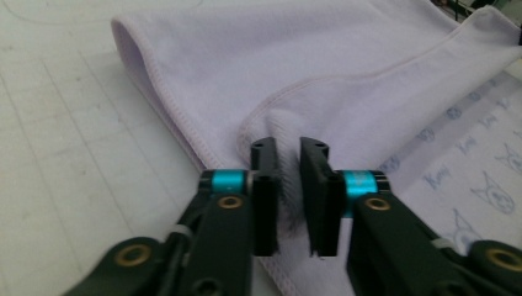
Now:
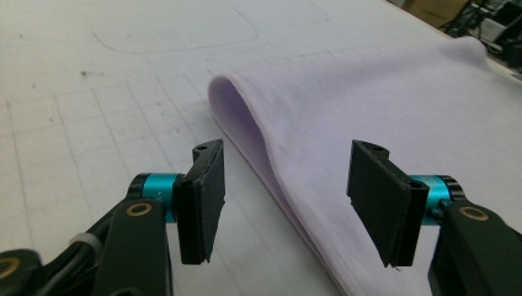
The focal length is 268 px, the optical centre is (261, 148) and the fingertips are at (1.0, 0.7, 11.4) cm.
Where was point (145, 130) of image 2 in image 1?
[60, 108]
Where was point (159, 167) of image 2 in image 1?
[74, 147]
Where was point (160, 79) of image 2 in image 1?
[83, 52]
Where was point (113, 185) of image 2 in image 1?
[14, 169]
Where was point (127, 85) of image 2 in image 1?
[41, 60]
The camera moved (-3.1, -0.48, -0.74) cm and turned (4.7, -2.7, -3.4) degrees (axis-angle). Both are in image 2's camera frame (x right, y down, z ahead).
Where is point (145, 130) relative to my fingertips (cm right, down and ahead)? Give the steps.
In image 1: (60, 108)
Lens distortion: small
With the camera's turn undone = (60, 108) rotated by (-4.7, 2.7, 3.4) degrees = (83, 120)
Shift in x = 83 − 145 = -62 px
Pixels from centre = 83 − 261 = -178 px
Depth = (focal length × move right − pixels from centre × move ahead) / shift = (268 × (-3.1) − (-178) × (-0.74)) / (-62) = (-830.8 − 131.72) / (-62) = -962.52 / (-62) = 15.5 cm
Right of the camera = (x − centre x) × depth / focal length = (145 − 261) × 15.5 / 268 = -6.7 cm
Down from the camera = (y − centre y) × depth / focal length = (130 − 148) × 15.5 / 268 = -1.0 cm
Offset = (right, down, depth) − fingertips = (-6.7, -1.0, 15.5) − (1.0, 0.7, 11.4) = (-7.7, -1.7, 4.1) cm
Between the fingers? no
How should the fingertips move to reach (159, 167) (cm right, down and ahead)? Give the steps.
In image 1: (74, 147)
Lens distortion: small
With the camera's turn undone = (74, 147) rotated by (-4.7, 2.7, 3.4) degrees = (92, 158)
Shift in x = 92 − 159 = -67 px
Pixels from centre = 92 − 261 = -169 px
Depth = (focal length × move right − pixels from centre × move ahead) / shift = (268 × (-3.1) − (-169) × (-0.74)) / (-67) = (-830.8 − 125.06) / (-67) = -955.86 / (-67) = 14.3 cm
Right of the camera = (x − centre x) × depth / focal length = (159 − 261) × 14.3 / 268 = -5.4 cm
Down from the camera = (y − centre y) × depth / focal length = (167 − 148) × 14.3 / 268 = 1.0 cm
Offset = (right, down, depth) − fingertips = (-5.4, 1.0, 14.3) − (1.0, 0.7, 11.4) = (-6.4, 0.3, 2.9) cm
Between the fingers? no
